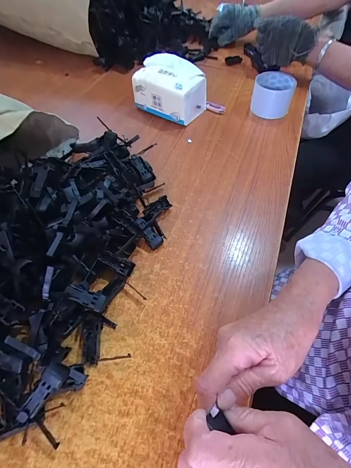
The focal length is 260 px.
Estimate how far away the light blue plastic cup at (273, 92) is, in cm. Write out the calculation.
Opposite edges: (273, 71), (273, 119)
Physical size ≈ 10.7 cm
Size in pixels = 119 - 71 = 48 px
Distance from the camera = focal length · physical size / size in pixels = 260 · 10.7 / 48 = 58.0 cm
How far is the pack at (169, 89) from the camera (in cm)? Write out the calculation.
Opposite edges: (132, 89), (206, 89)
Physical size ≈ 15.9 cm
Size in pixels = 206 - 132 = 74 px
Distance from the camera = focal length · physical size / size in pixels = 260 · 15.9 / 74 = 55.9 cm
